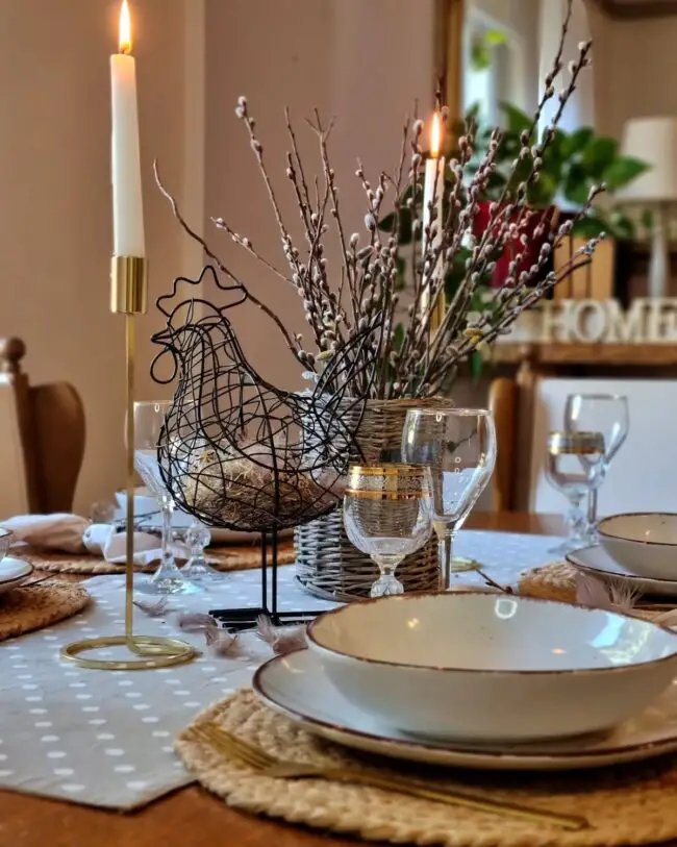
Prompt: I'm about to grab the chicken-shaped wire sculpture near 251,417. How wide is it in meters?
Response: About 0.20 m.

Prompt: Which of these is closer to the viewer: the cutlery on placemat near 364,777 or the woven wicker vase near 329,532?
Response: The cutlery on placemat is in front.

Prompt: How much is the width of the woven wicker vase near 329,532 in meters?
Response: It measures about 0.11 m.

Prompt: How far do you reckon the woven wicker vase near 329,532 is from the stemmed wine glass near 160,493 in meters?
Response: approx 0.15 m

Prompt: Pick the nearer of the stemmed wine glass near 160,493 and the brass candlestick holder near 133,644.
Response: The brass candlestick holder is closer to the camera.

